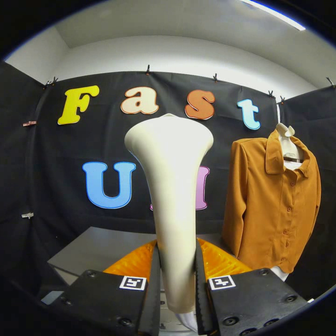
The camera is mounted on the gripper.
[request] Say the depth of the spot at (50, 193). (Unit: centimeters)
[reply] 75.3
[request] From the camera's point of view, which is nearer: the white mannequin form at pixel (287, 144) or the white garment steamer at pixel (172, 187)?
[reply] white garment steamer
[request] In this picture, how far from the camera is the grey table at pixel (96, 252) in centimeters?
[reply] 35.2
[request] the orange shirt at pixel (273, 205) further from lens than the spot at (80, 156)
Yes or no?
[reply] No.
